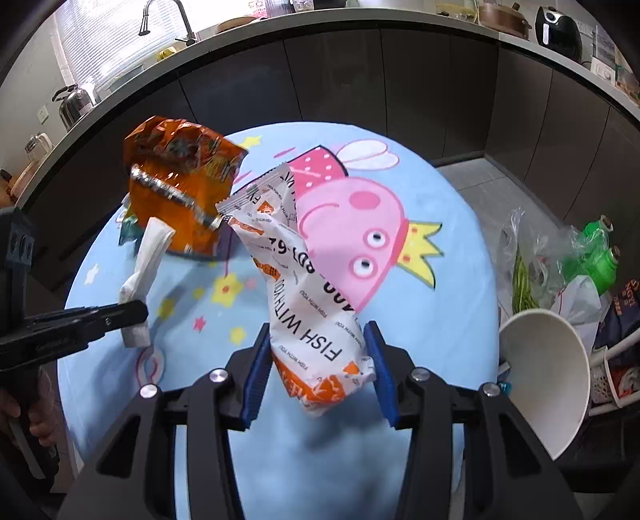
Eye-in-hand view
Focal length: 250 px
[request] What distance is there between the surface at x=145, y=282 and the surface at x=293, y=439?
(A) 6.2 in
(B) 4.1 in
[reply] A
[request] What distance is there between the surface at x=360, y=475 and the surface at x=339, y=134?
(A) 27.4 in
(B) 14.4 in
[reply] B
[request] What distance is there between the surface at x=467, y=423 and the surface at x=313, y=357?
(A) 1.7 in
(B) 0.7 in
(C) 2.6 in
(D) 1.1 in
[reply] C
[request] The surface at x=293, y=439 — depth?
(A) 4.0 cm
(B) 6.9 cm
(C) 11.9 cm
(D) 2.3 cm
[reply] C
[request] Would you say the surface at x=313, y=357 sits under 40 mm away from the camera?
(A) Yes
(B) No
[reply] B
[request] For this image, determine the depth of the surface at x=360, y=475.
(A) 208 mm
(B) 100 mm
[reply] B
